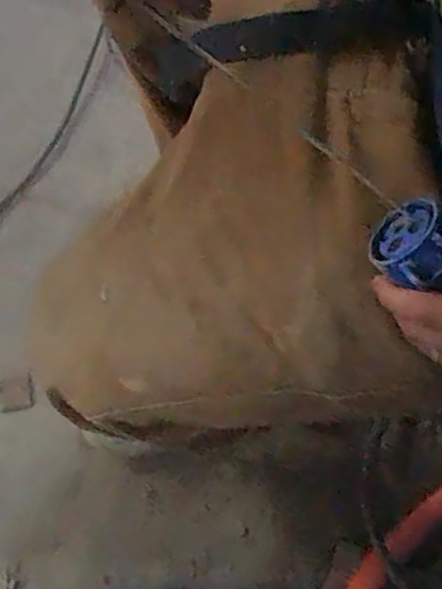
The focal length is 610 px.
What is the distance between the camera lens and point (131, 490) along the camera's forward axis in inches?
33.40

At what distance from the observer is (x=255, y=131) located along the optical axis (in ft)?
1.402

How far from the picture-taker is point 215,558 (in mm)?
810

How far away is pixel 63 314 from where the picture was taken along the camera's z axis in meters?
0.425

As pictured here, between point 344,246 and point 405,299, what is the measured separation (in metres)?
0.056

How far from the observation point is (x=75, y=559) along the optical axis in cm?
80.9

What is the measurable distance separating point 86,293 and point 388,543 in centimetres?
56.0

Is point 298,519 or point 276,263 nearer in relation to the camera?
point 276,263

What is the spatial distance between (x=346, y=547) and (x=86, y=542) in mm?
339

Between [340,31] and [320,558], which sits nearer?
[340,31]

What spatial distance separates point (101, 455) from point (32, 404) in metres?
0.117

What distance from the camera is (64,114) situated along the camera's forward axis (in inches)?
37.74

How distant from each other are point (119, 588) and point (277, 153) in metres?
0.625

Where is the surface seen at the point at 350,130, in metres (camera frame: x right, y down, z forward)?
(0.090, -0.113, 0.420)

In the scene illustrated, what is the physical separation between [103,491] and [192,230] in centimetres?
55.5

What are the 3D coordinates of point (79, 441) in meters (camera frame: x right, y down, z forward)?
(-0.194, 0.203, 0.855)

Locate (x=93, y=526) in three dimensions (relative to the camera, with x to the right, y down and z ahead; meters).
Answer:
(-0.169, 0.309, 0.827)

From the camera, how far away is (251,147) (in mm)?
424

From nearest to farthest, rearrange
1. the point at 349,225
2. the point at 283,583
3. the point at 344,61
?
the point at 349,225
the point at 344,61
the point at 283,583

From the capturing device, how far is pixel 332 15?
43.8 centimetres

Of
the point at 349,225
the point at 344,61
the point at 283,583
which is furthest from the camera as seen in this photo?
the point at 283,583

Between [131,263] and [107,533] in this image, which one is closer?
[131,263]

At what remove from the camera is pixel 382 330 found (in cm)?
38.0
